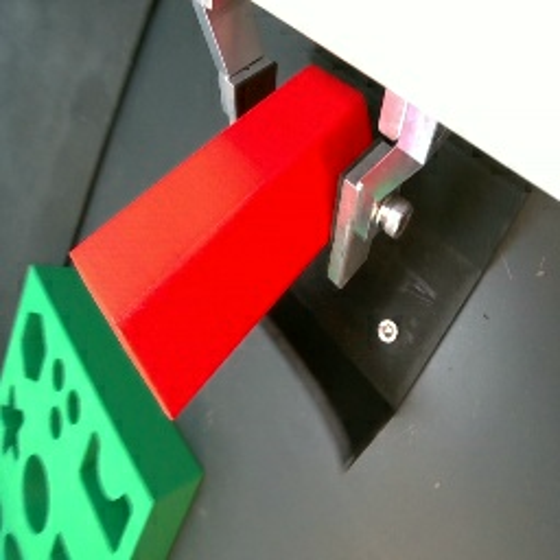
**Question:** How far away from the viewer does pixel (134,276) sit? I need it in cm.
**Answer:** 9.7

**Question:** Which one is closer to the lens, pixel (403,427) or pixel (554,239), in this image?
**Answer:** pixel (554,239)

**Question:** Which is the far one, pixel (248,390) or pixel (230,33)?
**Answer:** pixel (248,390)

